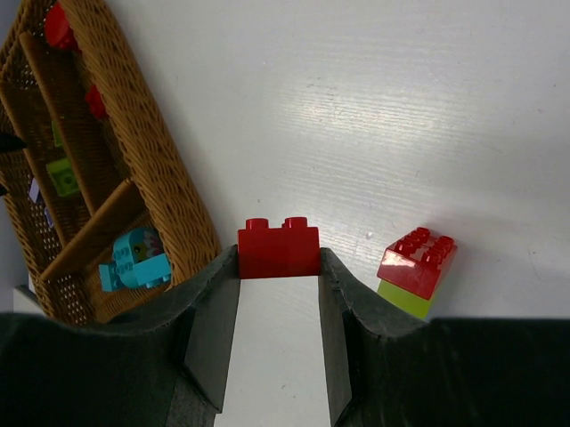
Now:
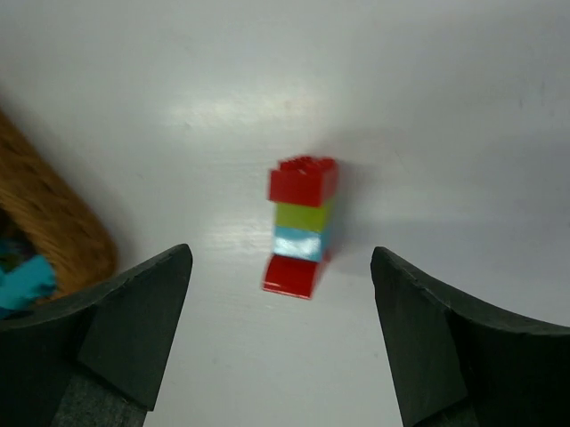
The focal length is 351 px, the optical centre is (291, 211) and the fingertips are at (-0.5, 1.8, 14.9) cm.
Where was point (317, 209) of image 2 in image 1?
[425, 299]
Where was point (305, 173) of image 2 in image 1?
[420, 262]
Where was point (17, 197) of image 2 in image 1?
[157, 197]
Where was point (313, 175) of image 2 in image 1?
[430, 266]
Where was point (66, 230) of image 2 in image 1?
[187, 234]
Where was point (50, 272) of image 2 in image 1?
[168, 270]
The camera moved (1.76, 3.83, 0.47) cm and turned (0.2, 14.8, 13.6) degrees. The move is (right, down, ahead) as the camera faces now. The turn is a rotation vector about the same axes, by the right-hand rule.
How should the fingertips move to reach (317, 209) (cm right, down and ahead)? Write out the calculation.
Same point in image 1: (425, 299)
Lens distortion: small
With the camera's turn undone = (425, 299) rotated by (-0.2, -14.8, -13.6) degrees = (345, 273)
Disparity in y = 273 − 209 = 64 px
Pixels from centre = 273 − 211 = 62 px
Depth = (focal length × move down − pixels from centre × move ahead) / disparity = (351 × 3.83 − 62 × 0.47) / 64 = (1344.33 − 29.14) / 64 = 1315.19 / 64 = 20.5 cm
Right of the camera = (x − centre x) × depth / focal length = (317 − 291) × 20.5 / 351 = 1.5 cm
Down from the camera = (y − centre y) × depth / focal length = (209 − 211) × 20.5 / 351 = -0.1 cm
Offset = (right, down, depth) − fingertips = (1.5, -0.1, 20.5) − (-0.5, 1.8, 14.9) = (2.0, -1.9, 5.6) cm
If I closed now, would that point be between the fingertips? no
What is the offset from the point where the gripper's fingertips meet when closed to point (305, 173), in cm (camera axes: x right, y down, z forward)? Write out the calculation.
Same point in image 1: (420, 262)
Lens distortion: small
With the camera's turn undone = (420, 262) rotated by (-0.2, -14.8, -13.6) degrees = (333, 241)
Disparity in y = 241 − 173 = 68 px
Pixels from centre = 241 − 211 = 30 px
Depth = (focal length × move down − pixels from centre × move ahead) / disparity = (351 × 3.83 − 30 × 0.47) / 68 = (1344.33 − 14.1) / 68 = 1330.23 / 68 = 19.6 cm
Right of the camera = (x − centre x) × depth / focal length = (305 − 291) × 19.6 / 351 = 0.8 cm
Down from the camera = (y − centre y) × depth / focal length = (173 − 211) × 19.6 / 351 = -2.1 cm
Offset = (right, down, depth) − fingertips = (0.8, -2.1, 19.6) − (-0.5, 1.8, 14.9) = (1.3, -3.9, 4.7) cm
If I closed now, would that point be between the fingertips? no
